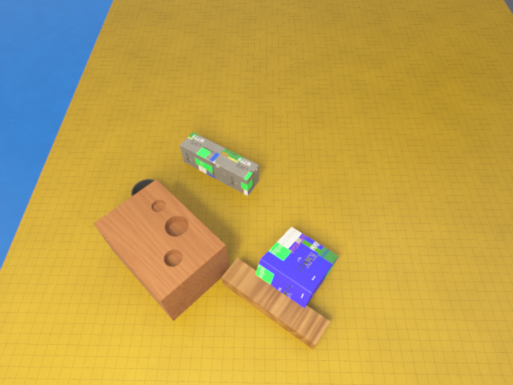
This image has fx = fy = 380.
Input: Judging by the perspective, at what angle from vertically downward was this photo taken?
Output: 34°
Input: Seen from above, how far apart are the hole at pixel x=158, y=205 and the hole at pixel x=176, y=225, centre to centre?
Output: 1.5 inches
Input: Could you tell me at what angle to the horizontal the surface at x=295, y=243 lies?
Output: 20°
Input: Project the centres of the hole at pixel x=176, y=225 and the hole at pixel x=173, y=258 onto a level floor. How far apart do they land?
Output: 1.6 inches
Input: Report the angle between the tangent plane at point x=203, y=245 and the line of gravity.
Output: 90°
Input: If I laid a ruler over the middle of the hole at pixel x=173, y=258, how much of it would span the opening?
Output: 0.8 inches
